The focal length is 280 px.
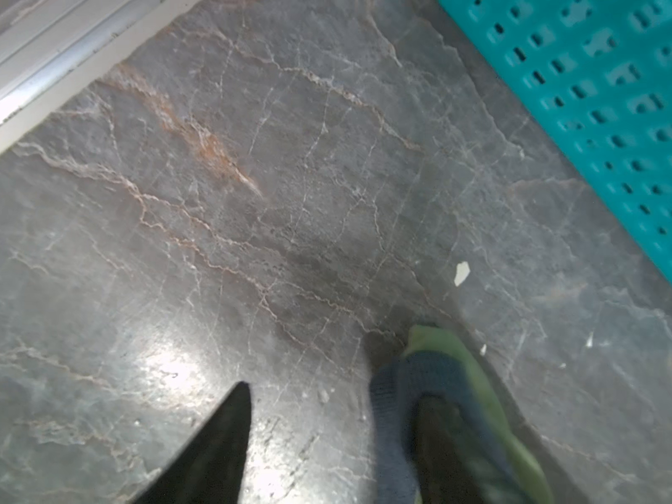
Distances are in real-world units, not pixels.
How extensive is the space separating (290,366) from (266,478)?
0.145 ft

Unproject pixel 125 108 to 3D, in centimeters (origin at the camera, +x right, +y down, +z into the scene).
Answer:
(-8.2, -5.2, 10.6)

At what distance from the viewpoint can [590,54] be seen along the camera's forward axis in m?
0.087

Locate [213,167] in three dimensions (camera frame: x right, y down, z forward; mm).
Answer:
(-49, -32, 111)

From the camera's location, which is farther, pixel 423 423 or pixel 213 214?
pixel 213 214

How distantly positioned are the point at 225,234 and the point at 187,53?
68mm

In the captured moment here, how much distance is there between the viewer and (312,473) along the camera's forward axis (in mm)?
121

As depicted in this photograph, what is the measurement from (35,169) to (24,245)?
27 millimetres

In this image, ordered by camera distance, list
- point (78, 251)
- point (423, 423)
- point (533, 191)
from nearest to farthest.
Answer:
point (423, 423), point (78, 251), point (533, 191)

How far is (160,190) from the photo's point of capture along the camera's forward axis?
0.109 m

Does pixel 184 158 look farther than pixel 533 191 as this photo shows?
No

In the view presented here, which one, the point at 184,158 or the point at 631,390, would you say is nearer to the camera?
the point at 184,158

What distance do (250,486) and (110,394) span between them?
0.066 m

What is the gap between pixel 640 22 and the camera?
7.5cm

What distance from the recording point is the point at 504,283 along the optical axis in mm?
130

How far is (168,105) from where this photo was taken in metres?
0.108

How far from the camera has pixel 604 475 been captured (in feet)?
0.461

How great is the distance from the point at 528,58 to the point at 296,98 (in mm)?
89

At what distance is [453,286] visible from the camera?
126mm

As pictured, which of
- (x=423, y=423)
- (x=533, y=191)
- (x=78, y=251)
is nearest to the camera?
(x=423, y=423)

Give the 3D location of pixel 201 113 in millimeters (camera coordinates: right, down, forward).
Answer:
(-54, -52, 110)

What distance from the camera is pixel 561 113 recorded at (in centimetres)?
11.0

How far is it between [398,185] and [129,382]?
0.433ft
